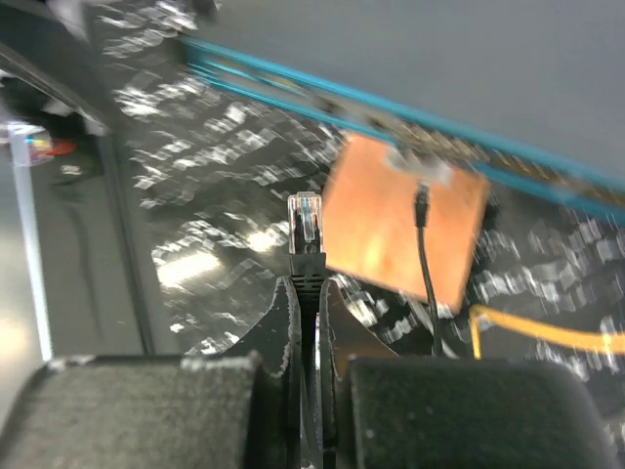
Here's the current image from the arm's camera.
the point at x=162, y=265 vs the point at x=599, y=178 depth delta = 30.1 cm
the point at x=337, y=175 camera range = 58.0 cm
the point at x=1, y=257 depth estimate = 55.4 cm
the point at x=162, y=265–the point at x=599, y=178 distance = 51.3 cm
